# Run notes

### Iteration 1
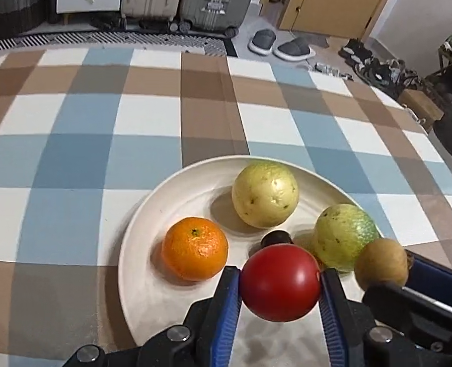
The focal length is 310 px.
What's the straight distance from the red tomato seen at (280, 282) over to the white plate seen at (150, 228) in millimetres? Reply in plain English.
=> Looks like 116 mm.
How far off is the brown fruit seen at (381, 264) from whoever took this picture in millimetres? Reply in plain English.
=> Depth: 116 mm.
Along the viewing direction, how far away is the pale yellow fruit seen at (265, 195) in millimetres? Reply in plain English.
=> 200 mm.
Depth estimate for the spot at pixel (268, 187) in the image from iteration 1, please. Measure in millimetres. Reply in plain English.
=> I'd estimate 201 mm.

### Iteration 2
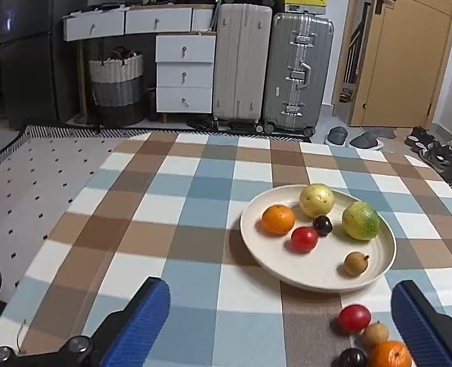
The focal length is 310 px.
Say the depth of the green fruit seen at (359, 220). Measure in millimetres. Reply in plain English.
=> 357 mm from the camera.
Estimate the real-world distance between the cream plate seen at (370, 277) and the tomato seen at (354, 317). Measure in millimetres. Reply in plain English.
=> Straight line: 77 mm.
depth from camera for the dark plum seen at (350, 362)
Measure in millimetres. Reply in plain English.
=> 217 mm, roughly.

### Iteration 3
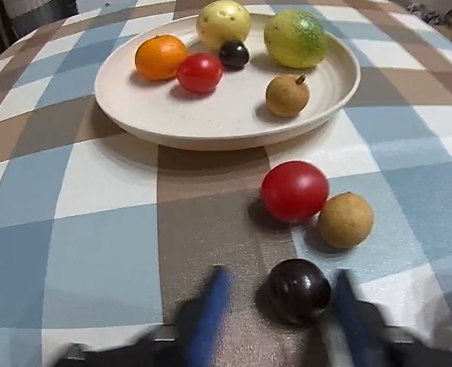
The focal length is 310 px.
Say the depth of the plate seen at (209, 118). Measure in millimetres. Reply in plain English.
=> The camera is 201 mm from the plate seen at (209, 118).
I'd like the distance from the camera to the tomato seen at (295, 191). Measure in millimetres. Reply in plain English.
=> 133 mm from the camera.
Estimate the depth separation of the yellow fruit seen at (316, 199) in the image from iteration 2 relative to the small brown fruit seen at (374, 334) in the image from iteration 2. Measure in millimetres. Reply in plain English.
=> Depth difference is 156 mm.
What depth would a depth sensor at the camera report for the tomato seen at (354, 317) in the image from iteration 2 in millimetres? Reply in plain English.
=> Approximately 253 mm.
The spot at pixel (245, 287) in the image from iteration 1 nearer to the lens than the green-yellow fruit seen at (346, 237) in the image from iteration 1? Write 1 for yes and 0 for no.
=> 1
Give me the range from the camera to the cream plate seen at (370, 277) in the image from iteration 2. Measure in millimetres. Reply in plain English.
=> Roughly 312 mm.
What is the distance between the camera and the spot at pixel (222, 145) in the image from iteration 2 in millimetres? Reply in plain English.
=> The camera is 629 mm from the spot at pixel (222, 145) in the image from iteration 2.
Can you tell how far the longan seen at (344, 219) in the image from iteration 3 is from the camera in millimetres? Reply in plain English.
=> 123 mm.
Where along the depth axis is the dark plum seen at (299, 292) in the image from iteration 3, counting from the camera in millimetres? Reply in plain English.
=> Approximately 107 mm.
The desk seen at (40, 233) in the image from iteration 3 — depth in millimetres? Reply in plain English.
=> I'd estimate 155 mm.
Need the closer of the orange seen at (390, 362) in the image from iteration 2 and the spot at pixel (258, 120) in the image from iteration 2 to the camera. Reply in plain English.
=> Going with the orange seen at (390, 362) in the image from iteration 2.
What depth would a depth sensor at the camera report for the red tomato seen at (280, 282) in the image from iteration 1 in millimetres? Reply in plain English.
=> Looks like 106 mm.
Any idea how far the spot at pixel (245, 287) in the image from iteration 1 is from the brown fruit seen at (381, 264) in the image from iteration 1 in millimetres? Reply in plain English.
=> They're about 59 mm apart.
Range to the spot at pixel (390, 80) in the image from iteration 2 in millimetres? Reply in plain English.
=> Around 1951 mm.
